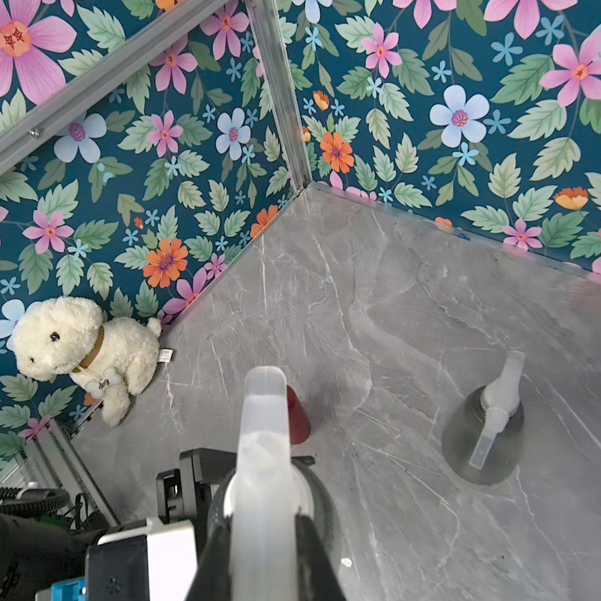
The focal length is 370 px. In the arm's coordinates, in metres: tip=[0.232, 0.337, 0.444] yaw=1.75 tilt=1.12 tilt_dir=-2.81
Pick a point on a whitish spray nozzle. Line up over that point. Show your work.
Whitish spray nozzle: at (501, 400)
Going straight down, the gripper lands at: (255, 540)
Gap right in the image: about 0.146 m
Gap up in the image: about 0.135 m
Image right, in the arm's axes = (cos(yaw), sin(yaw)) = (cos(1.75), sin(1.75)) = (-0.178, 0.984)
Image up, in the arm's axes = (-sin(yaw), cos(yaw)) = (-0.984, -0.178)
Move = gap right * image right + gap up * image up = 0.146 * (-0.178, 0.984) + 0.135 * (-0.984, -0.178) = (-0.159, 0.120) m
Target = tip + move = (0.232, 0.337) + (-0.159, 0.120) = (0.073, 0.457) m
Length of the move = sqrt((-0.159)^2 + 0.120^2) = 0.199 m
Lined up before moving (within 0.02 m)? 0.199 >= 0.02, so no
